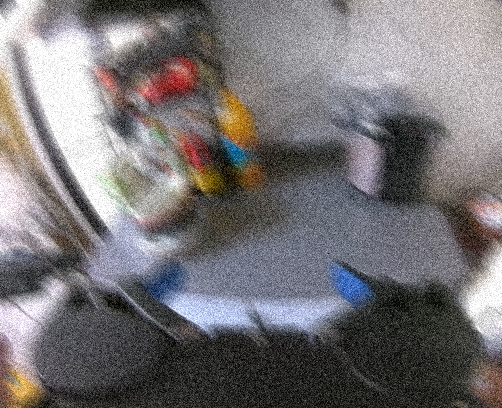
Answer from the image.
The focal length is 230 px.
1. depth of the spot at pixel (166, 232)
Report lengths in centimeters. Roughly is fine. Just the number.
52
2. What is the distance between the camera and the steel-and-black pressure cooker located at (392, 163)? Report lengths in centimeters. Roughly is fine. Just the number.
45
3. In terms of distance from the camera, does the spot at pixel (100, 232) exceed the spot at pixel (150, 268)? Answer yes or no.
Yes.
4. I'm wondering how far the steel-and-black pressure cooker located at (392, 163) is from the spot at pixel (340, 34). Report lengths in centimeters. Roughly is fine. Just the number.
41
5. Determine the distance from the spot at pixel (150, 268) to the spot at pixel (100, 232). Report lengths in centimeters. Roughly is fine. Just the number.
109
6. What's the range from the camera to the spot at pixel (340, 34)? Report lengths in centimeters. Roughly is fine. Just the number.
50
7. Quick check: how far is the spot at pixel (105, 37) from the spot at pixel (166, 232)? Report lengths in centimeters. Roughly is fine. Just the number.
76
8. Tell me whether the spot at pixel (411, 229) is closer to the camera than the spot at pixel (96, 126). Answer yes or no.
Yes.
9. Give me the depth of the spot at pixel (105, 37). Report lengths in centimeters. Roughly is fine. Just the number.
54
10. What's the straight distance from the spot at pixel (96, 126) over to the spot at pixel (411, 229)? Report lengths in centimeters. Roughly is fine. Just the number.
124
